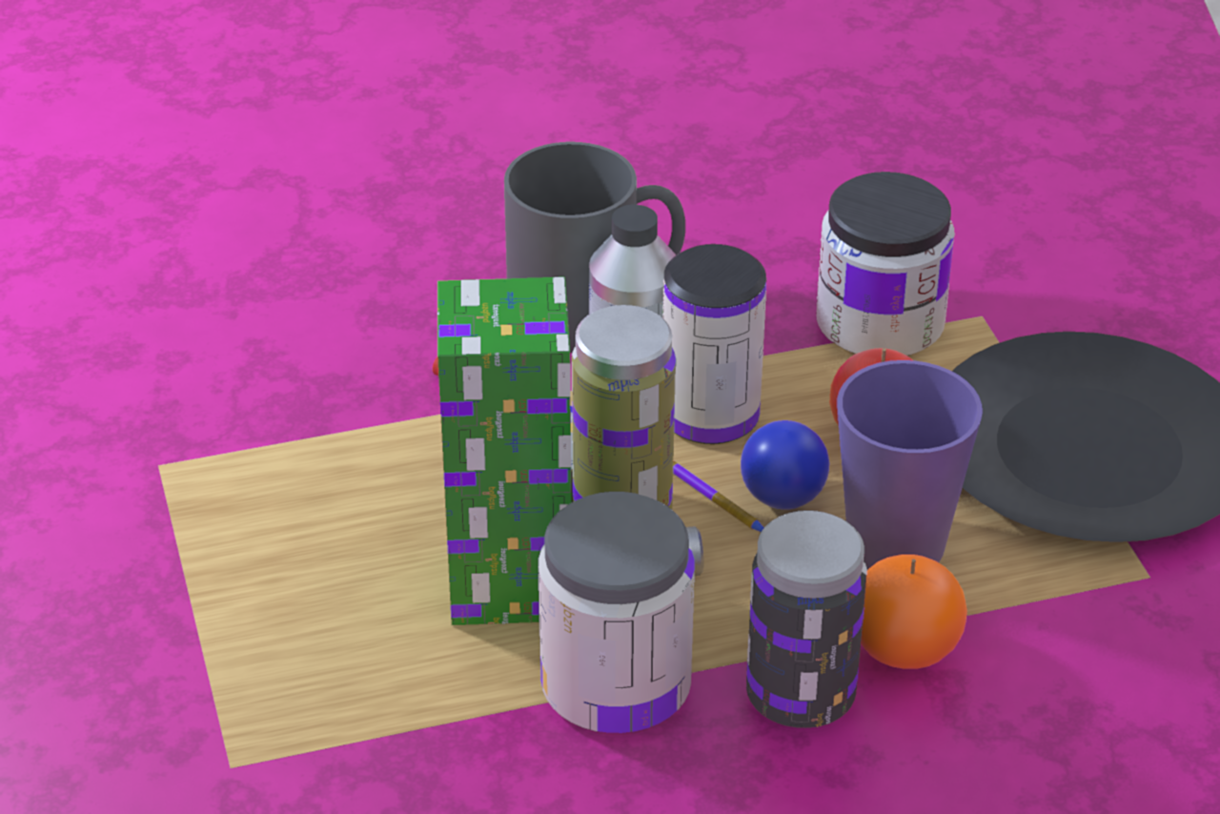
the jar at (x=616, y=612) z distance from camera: 1.48m
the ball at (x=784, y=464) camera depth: 1.66m
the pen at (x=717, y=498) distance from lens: 1.70m
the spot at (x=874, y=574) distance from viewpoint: 1.57m
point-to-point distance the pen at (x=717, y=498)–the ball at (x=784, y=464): 0.06m
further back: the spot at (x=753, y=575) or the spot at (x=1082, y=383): the spot at (x=1082, y=383)
